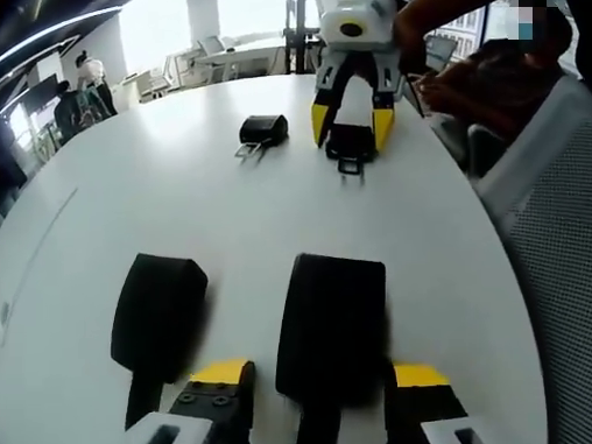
Between the spot at <359, 86> and the spot at <276, 414>, which is nearer the lens? Use a full sentence.
Comparing the spot at <276, 414> and the spot at <359, 86>, the smaller distance from the camera belongs to the spot at <276, 414>.
Can you tell how far the spot at <430, 409> is from the camera (inches)? Use a full sentence.
Seen from the camera, the spot at <430, 409> lies at a depth of 2.2 inches.
The spot at <248, 220> is less than 10 inches from camera, true? Write 1 for yes and 0 for no.
1
I'd like to know the distance between the spot at <359, 86> and the spot at <248, 220>. [inches] Use a full sentence.
The real-world distance between the spot at <359, 86> and the spot at <248, 220> is approximately 16.6 inches.
